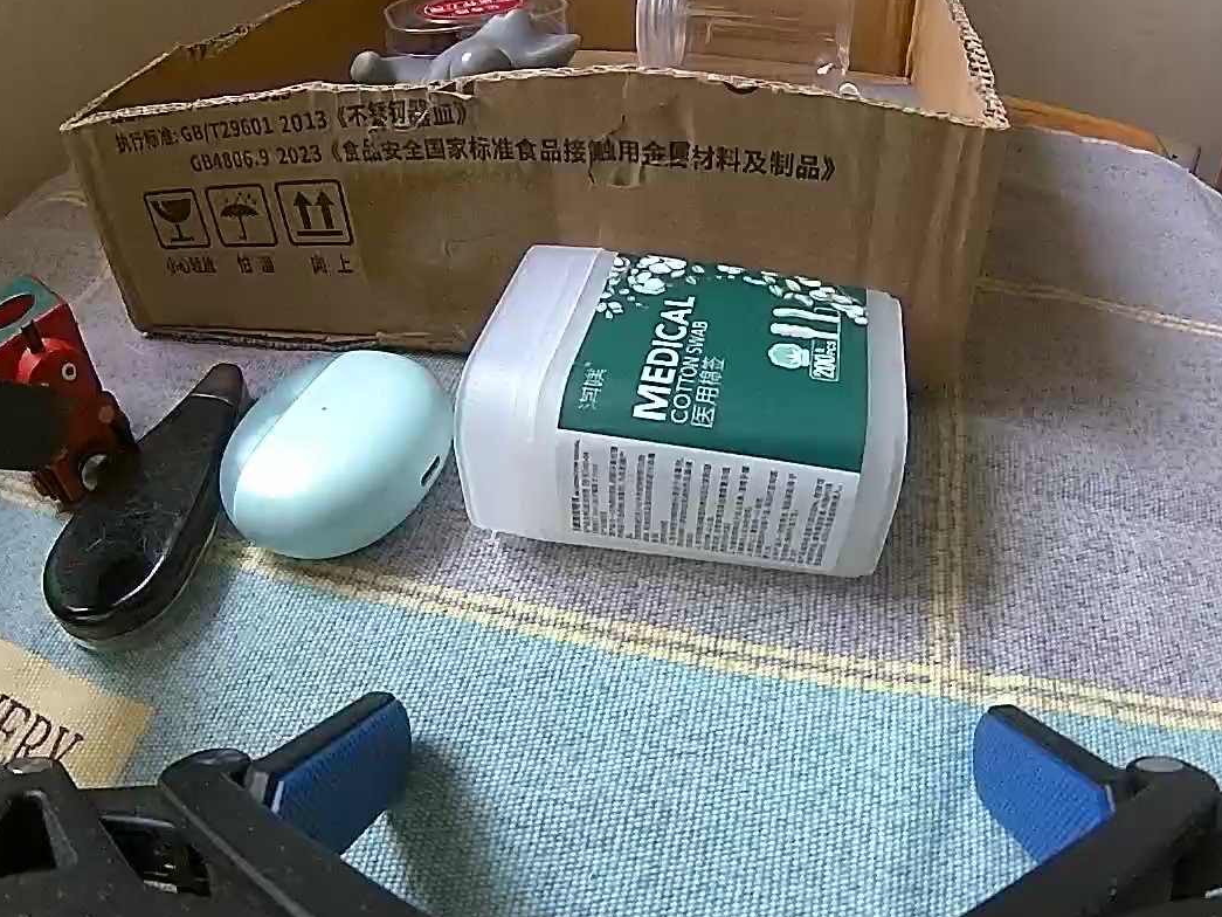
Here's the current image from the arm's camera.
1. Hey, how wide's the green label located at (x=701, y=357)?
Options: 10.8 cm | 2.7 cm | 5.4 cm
5.4 cm
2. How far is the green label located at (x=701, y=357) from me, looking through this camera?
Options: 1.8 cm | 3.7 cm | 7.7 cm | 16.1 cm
16.1 cm
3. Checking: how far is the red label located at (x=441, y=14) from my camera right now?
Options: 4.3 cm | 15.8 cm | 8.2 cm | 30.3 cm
30.3 cm
